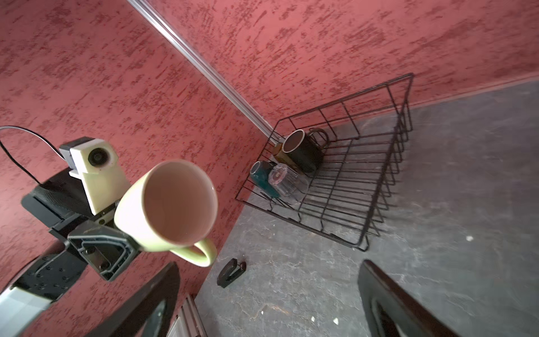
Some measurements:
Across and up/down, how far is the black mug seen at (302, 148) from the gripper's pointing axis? The alignment correction needed for the black mug seen at (302, 148) in the end effector's frame is 94 mm to the right and 104 mm down.
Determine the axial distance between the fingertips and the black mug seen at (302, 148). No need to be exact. The approach depth from the fingertips to the black mug seen at (302, 148) is about 420 mm.
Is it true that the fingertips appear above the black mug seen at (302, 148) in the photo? No.
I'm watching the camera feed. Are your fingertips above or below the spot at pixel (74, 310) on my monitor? The fingertips appear above the spot at pixel (74, 310) in the photo.
